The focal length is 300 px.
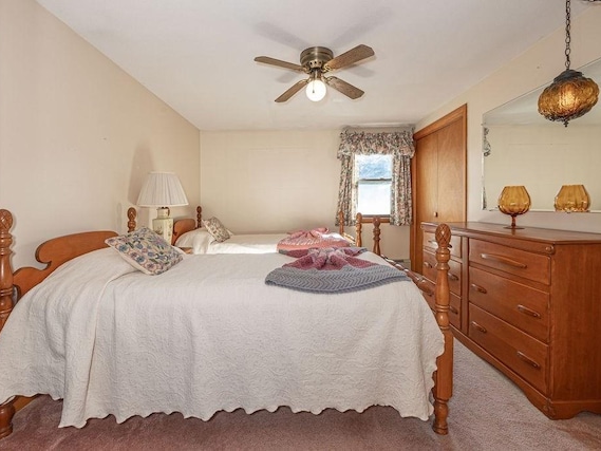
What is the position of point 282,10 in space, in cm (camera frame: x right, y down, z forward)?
(-12, -140, 193)

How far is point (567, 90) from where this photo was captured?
6.39ft

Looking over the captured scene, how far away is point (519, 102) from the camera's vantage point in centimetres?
258

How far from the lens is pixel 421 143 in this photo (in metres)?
4.57

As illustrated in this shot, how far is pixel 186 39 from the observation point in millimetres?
2251

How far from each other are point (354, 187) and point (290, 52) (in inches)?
107

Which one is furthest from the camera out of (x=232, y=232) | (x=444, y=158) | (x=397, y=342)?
(x=232, y=232)

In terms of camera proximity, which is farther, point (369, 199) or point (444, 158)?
point (369, 199)

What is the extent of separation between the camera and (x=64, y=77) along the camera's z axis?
2.08 m

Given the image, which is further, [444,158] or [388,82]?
[444,158]

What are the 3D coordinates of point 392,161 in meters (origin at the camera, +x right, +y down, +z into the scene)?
(1.49, -1.05, 4.85)

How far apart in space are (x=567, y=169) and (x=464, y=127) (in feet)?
4.64

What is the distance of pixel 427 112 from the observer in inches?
162

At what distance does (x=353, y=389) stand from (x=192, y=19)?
247 centimetres

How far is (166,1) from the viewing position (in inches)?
72.3

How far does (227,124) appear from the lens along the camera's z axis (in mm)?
4514

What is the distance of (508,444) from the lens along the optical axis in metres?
1.53

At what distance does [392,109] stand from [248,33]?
7.88ft

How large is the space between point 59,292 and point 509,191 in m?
3.16

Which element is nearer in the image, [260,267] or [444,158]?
[260,267]

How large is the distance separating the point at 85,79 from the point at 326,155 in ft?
11.0

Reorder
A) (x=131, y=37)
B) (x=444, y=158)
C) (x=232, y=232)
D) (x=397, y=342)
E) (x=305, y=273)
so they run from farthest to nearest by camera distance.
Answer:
(x=232, y=232)
(x=444, y=158)
(x=131, y=37)
(x=305, y=273)
(x=397, y=342)

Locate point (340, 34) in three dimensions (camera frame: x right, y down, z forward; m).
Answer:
(0.30, -1.41, 2.20)
